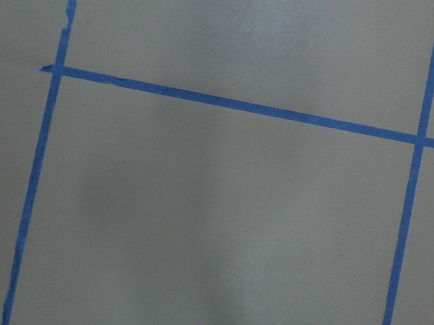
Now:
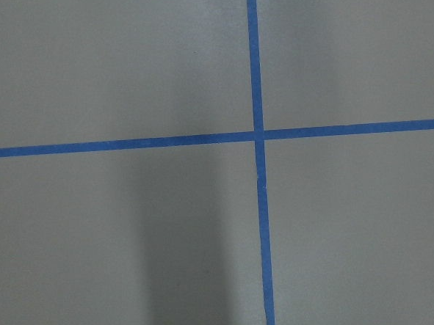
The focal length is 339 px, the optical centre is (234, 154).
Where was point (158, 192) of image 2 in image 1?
[312, 169]
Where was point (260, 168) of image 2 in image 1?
[412, 171]
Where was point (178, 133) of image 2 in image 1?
[344, 119]
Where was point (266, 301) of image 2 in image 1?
[387, 293]
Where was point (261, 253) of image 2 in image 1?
[394, 249]
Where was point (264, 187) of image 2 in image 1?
[412, 189]
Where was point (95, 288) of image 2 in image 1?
[227, 246]
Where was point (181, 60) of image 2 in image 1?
[365, 51]
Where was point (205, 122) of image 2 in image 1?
[372, 115]
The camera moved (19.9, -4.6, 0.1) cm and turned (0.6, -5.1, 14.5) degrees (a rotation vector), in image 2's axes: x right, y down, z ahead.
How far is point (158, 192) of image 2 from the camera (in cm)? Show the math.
In image 1: (312, 169)
Lens distortion: small
Corrected for the turn = (312, 169) rotated by (-0.6, 5.1, -14.5) degrees = (346, 149)
Shift in x = 346 - 158 = 188 px
Pixels from centre = 346 - 234 = 112 px
Depth = (focal length · move right - pixels from centre · move ahead) / shift = (339 · 19.9 - 112 · 0.1) / 188 = (6746.1 - 11.2) / 188 = 6734.9 / 188 = 35.8 cm
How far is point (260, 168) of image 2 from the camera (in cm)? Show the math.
In image 1: (412, 171)
Lens distortion: small
Corrected for the turn = (412, 171) rotated by (-0.6, 5.1, -14.5) degrees = (451, 124)
Shift in x = 451 - 260 = 191 px
Pixels from centre = 451 - 234 = 217 px
Depth = (focal length · move right - pixels from centre · move ahead) / shift = (339 · 19.9 - 217 · 0.1) / 191 = (6746.1 - 21.7) / 191 = 6724.4 / 191 = 35.2 cm
